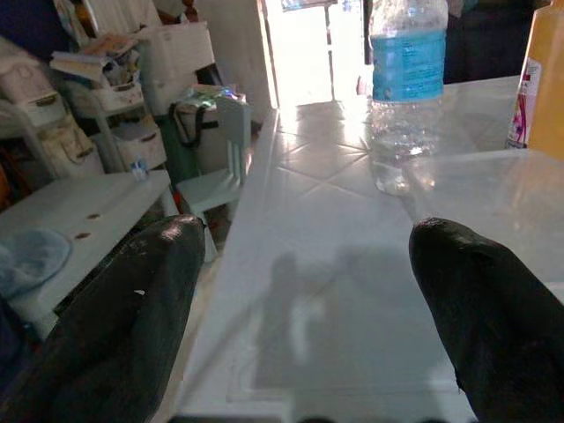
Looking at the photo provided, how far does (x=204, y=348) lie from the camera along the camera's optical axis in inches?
8.30

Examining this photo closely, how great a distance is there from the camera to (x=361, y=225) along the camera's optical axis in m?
0.312

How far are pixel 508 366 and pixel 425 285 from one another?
0.107 ft

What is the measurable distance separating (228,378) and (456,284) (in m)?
0.152

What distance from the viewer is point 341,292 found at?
239mm

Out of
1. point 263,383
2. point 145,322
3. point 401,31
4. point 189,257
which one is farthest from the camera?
point 401,31

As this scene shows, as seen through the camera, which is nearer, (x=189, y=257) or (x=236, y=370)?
(x=189, y=257)

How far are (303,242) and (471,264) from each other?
22.7 centimetres

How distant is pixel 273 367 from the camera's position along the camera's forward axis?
19.5 centimetres

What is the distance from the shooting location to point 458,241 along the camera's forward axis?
79mm

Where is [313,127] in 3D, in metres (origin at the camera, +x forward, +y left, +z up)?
(0.603, -0.048, 0.141)

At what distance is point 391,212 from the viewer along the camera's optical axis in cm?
32.3

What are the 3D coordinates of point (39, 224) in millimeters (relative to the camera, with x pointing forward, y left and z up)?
(1013, 700, -37)

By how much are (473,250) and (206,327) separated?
18.6 cm

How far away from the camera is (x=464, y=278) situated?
0.242 feet

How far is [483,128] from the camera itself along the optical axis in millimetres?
513

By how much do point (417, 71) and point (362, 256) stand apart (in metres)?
0.162

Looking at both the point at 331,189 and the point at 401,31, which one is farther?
the point at 331,189

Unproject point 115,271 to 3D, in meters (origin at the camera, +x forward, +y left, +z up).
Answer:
(0.068, 0.032, -0.012)

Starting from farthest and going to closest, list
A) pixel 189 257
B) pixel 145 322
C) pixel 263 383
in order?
pixel 263 383 → pixel 189 257 → pixel 145 322

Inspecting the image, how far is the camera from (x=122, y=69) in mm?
1412

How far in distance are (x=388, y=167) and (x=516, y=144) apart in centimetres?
11.9

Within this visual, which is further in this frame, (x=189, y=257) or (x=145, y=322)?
(x=189, y=257)
